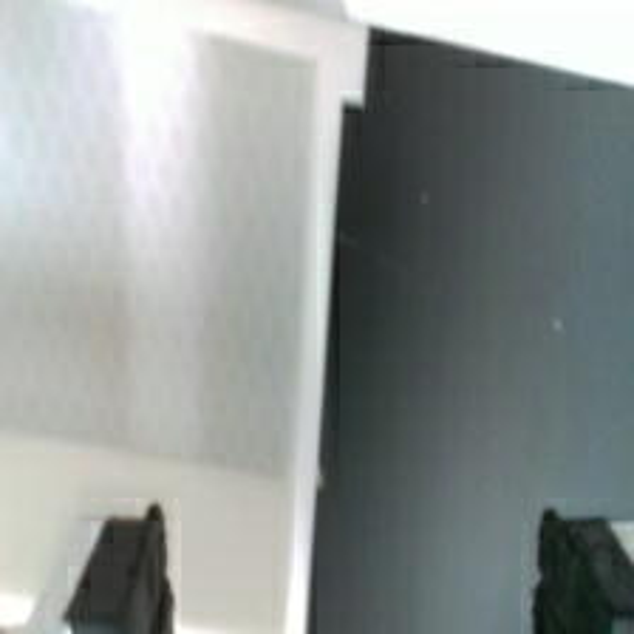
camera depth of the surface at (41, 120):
12 cm
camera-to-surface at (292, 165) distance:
13 cm
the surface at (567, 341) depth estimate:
14 cm
